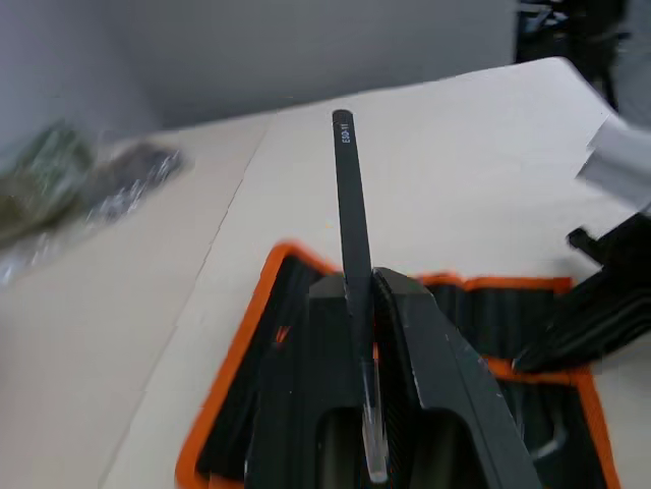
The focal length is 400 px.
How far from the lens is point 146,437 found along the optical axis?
0.772ft

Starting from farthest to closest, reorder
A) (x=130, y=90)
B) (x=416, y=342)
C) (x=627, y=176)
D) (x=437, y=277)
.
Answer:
1. (x=130, y=90)
2. (x=437, y=277)
3. (x=627, y=176)
4. (x=416, y=342)

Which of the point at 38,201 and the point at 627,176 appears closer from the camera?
the point at 627,176

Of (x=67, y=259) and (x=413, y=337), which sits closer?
(x=413, y=337)

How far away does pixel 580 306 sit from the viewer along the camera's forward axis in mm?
203

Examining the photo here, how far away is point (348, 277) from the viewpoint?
0.096 metres

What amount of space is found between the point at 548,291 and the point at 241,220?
0.271 metres

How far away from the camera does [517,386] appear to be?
203 mm

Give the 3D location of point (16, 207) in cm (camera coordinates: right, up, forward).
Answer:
(-35.8, 4.2, 46.0)

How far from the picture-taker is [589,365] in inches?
7.97

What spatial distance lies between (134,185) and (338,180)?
44.4cm

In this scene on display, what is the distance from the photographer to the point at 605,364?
203 mm

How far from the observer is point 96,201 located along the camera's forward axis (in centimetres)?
48.0

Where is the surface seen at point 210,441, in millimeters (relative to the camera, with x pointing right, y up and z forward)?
(-63, -108, 218)

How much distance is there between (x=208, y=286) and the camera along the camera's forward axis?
32.7cm

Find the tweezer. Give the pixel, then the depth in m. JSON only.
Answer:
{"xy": [350, 203], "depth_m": 0.110}

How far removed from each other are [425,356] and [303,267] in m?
0.233

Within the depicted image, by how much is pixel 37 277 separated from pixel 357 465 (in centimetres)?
46.6
